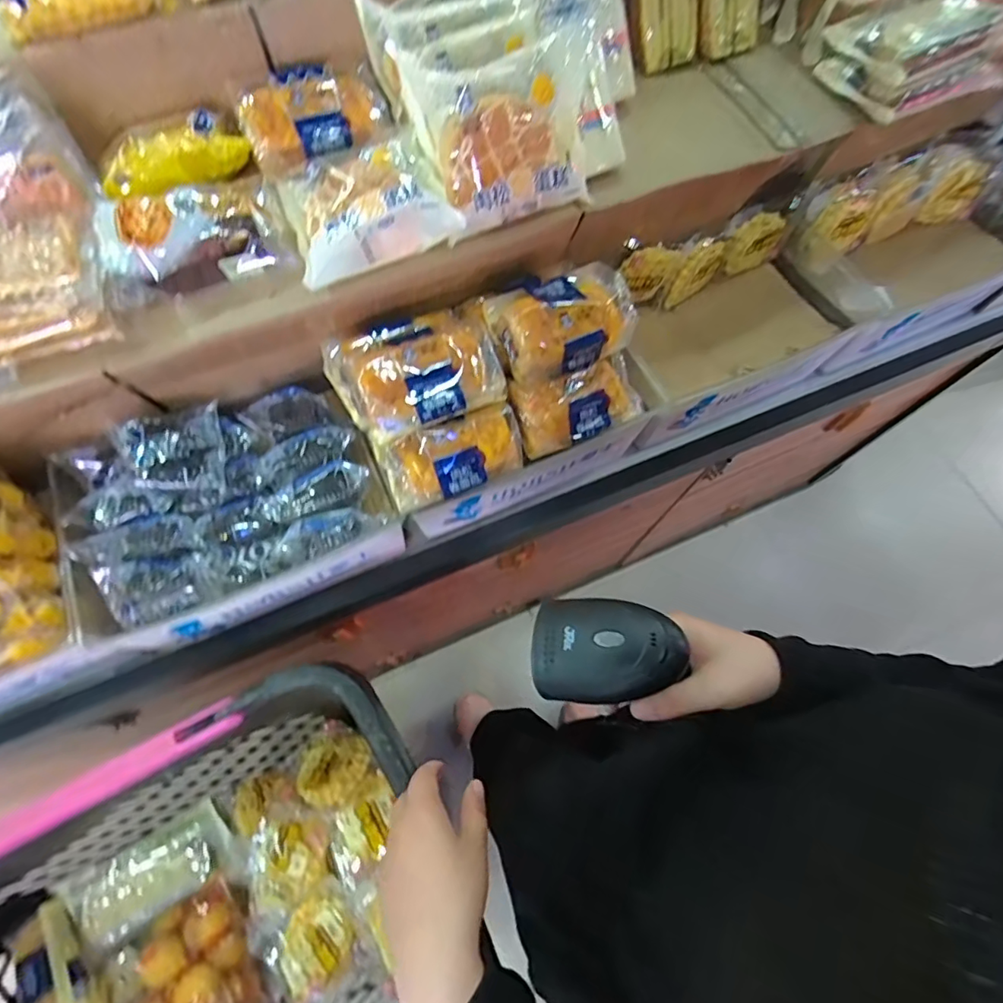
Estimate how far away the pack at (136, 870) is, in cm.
66.4
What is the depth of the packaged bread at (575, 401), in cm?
53.4
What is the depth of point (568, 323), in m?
0.494
